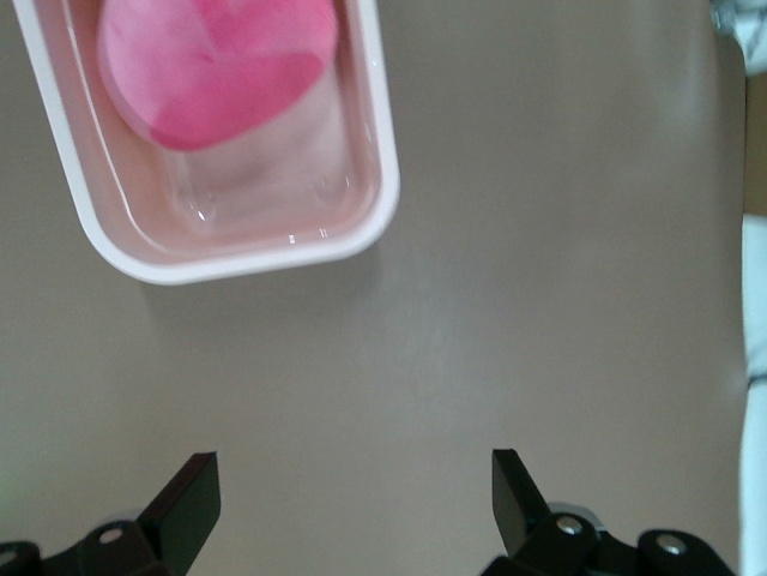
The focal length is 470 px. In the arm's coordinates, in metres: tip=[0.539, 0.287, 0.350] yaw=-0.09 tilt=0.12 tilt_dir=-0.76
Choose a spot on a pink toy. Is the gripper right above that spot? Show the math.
Pink toy: at (198, 71)
Where the gripper would land: (344, 285)
Error right in the image: about -0.112 m
Error up in the image: about 0.194 m
Image right, in the arm's axes = (cos(yaw), sin(yaw)) = (cos(-0.09), sin(-0.09)) = (0.996, -0.090)
Image up, in the arm's axes = (-sin(yaw), cos(yaw)) = (0.090, 0.996)
Move = error right * image right + error up * image up = -0.112 * (0.996, -0.090) + 0.194 * (0.090, 0.996) = (-0.094, 0.203) m
Target = tip + move = (0.539, 0.287) + (-0.094, 0.203) = (0.445, 0.490) m
Length of the move = sqrt((-0.094)^2 + 0.203^2) = 0.224 m
Lined up (within 0.02 m)? 0.224 >= 0.02, so no
